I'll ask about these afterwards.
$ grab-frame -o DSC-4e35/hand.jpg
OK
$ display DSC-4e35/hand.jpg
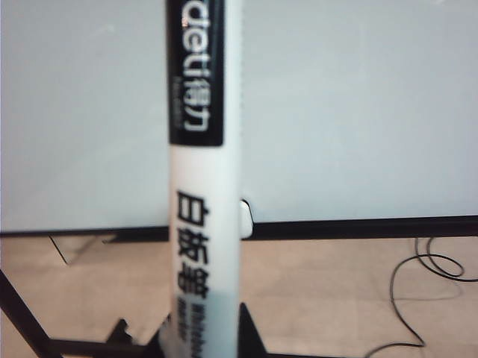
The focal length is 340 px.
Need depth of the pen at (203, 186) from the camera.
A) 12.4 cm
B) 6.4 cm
B)
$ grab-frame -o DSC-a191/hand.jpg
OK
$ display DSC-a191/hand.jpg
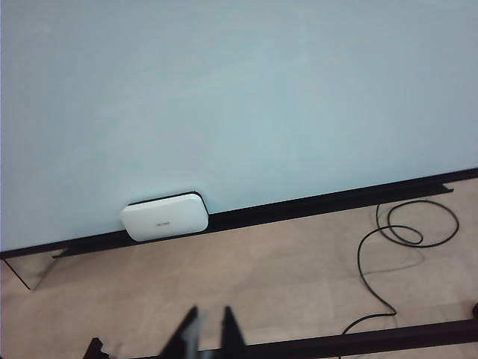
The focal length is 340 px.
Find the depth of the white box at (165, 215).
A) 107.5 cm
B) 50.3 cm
B)
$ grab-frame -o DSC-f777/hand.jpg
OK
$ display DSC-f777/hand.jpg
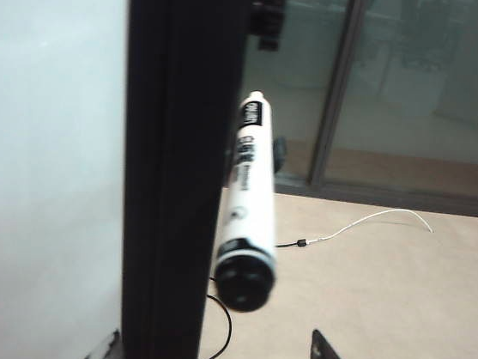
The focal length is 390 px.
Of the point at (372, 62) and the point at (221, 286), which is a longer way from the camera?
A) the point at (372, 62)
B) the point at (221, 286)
A)
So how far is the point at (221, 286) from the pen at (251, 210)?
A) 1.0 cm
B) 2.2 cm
B)
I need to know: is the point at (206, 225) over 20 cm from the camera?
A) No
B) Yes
A)
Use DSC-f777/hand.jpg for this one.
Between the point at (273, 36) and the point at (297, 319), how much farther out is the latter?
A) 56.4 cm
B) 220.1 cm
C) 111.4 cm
C)
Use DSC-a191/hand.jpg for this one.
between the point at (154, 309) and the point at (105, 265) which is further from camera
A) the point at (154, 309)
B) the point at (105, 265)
B)
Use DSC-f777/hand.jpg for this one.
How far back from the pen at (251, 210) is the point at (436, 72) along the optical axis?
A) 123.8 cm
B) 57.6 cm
A)
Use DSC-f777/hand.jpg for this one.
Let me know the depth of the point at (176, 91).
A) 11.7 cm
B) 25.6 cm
A)
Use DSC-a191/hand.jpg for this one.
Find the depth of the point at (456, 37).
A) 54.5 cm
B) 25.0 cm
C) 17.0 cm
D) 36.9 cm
D)
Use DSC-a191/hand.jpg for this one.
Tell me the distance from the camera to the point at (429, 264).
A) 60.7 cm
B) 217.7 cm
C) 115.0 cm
C)
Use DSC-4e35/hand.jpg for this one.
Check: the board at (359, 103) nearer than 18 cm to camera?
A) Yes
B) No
B)
